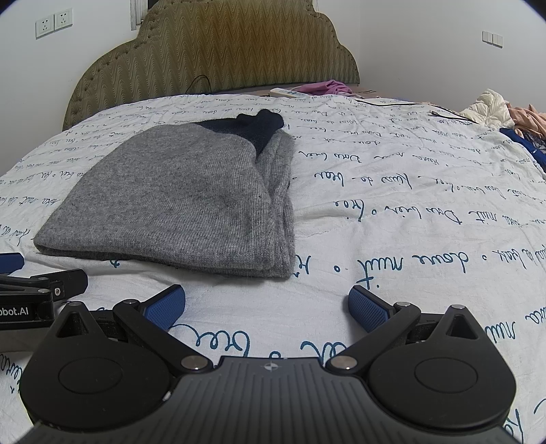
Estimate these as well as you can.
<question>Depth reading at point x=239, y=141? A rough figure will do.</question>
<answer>213 mm</answer>
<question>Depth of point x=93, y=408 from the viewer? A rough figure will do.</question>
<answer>33 mm</answer>
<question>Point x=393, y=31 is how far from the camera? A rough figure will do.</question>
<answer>1375 mm</answer>
